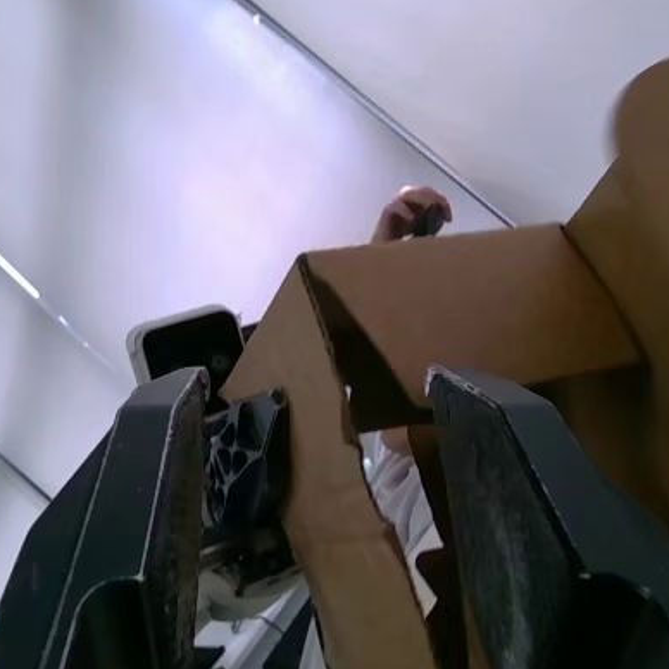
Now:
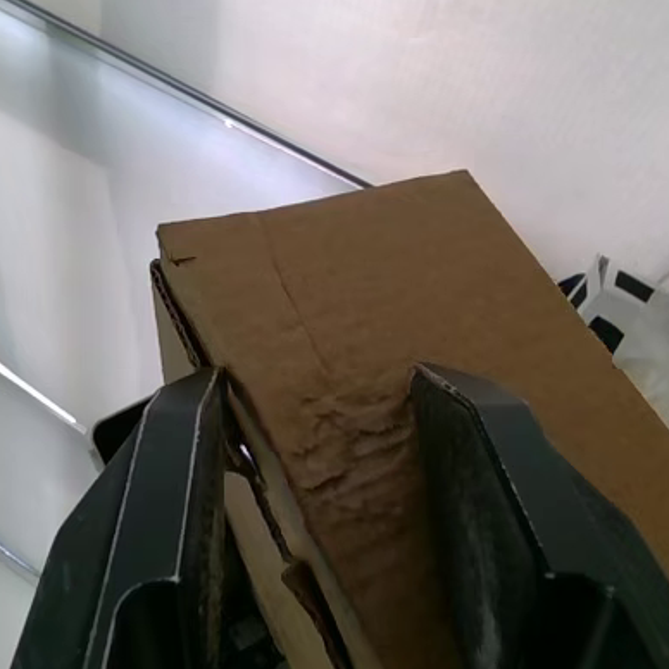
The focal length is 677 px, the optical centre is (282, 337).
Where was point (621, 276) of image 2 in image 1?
hidden
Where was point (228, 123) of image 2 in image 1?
[254, 20]
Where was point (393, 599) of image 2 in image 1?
moved
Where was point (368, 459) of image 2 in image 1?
moved
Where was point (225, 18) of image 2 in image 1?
out of view
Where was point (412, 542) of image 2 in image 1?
on the gripper
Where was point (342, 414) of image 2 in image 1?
moved
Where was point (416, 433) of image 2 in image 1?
on the gripper
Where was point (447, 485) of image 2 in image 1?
on the gripper
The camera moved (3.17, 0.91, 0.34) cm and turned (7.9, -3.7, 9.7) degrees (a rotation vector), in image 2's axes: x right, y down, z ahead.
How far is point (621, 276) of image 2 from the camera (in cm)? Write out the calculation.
Same point in image 1: hidden, so can't triangulate
Depth ≈ 69.0 cm
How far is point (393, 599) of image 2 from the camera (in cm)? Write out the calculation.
Same point in image 1: it moved, so can't triangulate
Depth ≈ 8.5 cm
